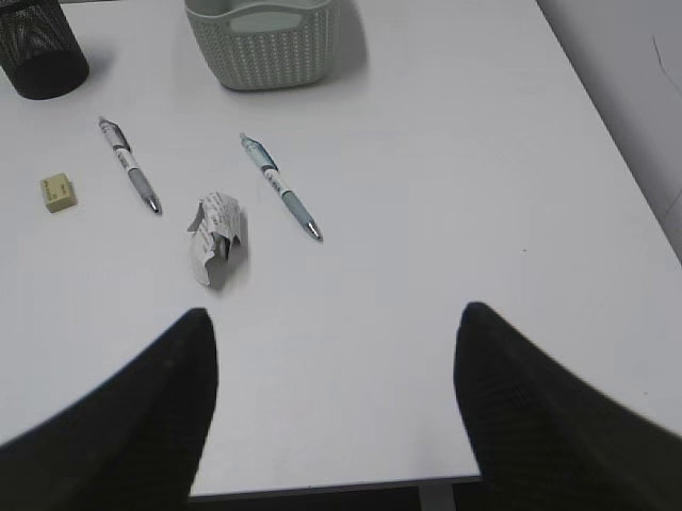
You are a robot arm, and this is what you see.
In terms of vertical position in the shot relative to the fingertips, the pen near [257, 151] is further up.
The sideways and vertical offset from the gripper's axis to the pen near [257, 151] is 6.7 centimeters left and 5.4 centimeters down.
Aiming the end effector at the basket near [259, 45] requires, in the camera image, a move up.
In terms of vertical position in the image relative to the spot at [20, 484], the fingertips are further up.
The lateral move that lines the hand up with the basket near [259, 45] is 6.4 centimeters left.
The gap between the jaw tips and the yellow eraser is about 41.1 centimeters.
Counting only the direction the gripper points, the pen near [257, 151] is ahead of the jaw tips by 36.8 centimeters.
